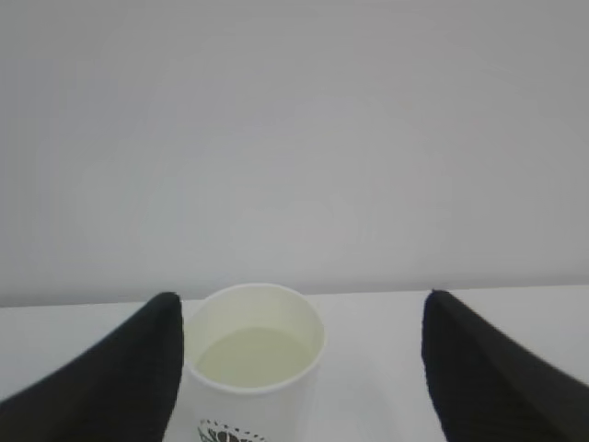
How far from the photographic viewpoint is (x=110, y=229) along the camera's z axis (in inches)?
17.55

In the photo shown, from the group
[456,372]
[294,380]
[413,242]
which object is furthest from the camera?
[413,242]

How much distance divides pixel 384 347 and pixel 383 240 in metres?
0.119

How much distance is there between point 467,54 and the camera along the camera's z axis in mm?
400

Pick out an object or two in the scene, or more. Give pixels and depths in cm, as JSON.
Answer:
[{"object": "cup", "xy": [253, 364], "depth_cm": 26.9}]

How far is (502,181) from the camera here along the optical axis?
471 millimetres

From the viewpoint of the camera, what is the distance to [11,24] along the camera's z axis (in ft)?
1.140

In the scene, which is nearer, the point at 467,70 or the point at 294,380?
the point at 294,380

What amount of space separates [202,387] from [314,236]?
266mm

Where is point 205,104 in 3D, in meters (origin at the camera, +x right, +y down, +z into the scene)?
(-0.077, -0.088, 0.395)

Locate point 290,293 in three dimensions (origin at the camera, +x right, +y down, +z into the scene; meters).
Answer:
(-0.003, 0.056, 0.289)

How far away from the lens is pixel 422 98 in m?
0.415

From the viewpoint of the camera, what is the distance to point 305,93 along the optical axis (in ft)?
1.314

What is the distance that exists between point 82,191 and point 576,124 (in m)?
0.478

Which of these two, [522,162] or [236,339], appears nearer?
[236,339]

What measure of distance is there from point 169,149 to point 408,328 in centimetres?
28.3

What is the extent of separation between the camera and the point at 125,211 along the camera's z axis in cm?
43.9

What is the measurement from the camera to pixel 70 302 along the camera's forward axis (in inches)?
18.86
